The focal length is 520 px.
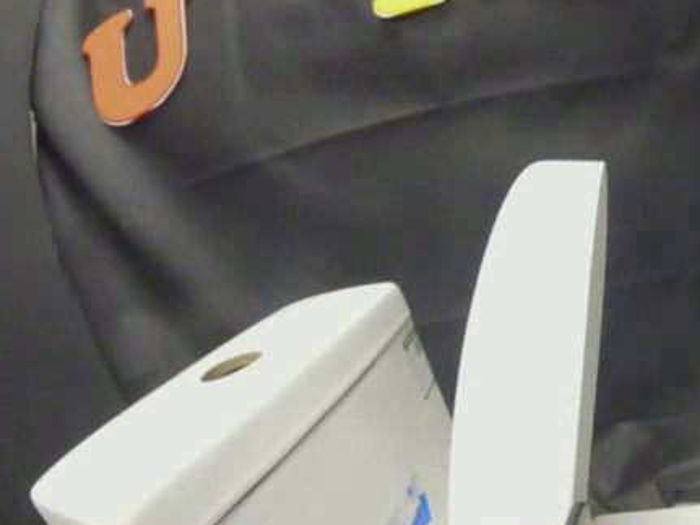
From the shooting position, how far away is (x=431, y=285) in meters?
0.926

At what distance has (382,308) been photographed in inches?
16.83

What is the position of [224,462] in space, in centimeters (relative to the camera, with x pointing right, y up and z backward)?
(-6.9, -10.3, -23.3)

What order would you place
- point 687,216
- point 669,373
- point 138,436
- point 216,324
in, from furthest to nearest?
point 216,324
point 669,373
point 687,216
point 138,436

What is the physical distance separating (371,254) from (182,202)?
43.0cm

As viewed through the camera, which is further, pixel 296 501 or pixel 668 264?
pixel 668 264

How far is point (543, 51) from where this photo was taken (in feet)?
2.372

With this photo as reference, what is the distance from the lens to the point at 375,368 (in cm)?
38.6

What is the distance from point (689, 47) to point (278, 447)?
823 mm

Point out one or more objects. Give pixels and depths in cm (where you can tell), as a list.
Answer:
- round flush button (233, 366)
- toilet lid (531, 373)
- cistern (259, 468): 24.9 cm

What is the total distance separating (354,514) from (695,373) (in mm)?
817

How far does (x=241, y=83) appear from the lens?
3.052 feet

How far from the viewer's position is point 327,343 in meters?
0.341

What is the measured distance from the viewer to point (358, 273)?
96.7cm

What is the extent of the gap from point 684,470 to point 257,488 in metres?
1.002

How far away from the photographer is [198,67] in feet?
3.124

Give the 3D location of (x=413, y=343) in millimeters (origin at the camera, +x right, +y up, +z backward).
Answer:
(56, -82, -459)

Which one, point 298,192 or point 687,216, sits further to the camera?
point 298,192
